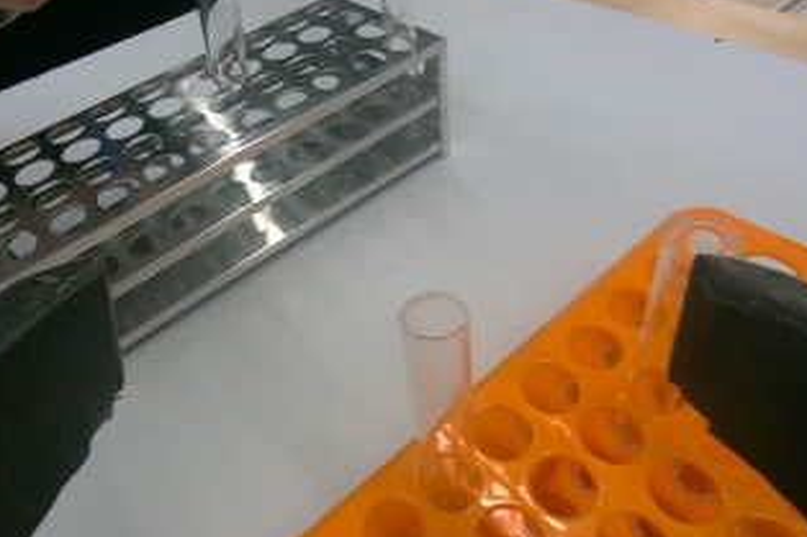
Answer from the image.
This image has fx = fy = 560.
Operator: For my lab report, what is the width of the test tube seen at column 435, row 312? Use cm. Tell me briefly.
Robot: Close to 1.4 cm.
